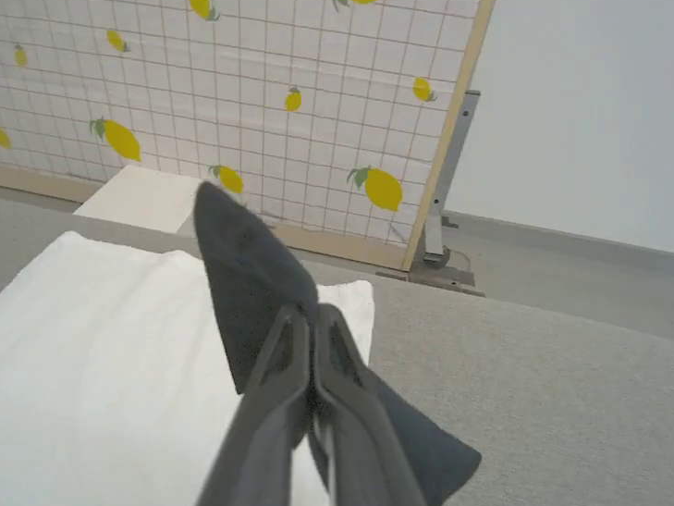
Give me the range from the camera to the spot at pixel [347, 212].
around 1.015 metres
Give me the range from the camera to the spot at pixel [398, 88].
around 0.839 metres
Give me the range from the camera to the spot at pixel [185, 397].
around 0.339 metres
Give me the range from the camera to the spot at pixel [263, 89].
around 0.877 metres
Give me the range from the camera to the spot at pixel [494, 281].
around 1.108 metres
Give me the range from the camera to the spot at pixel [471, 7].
around 0.749 metres
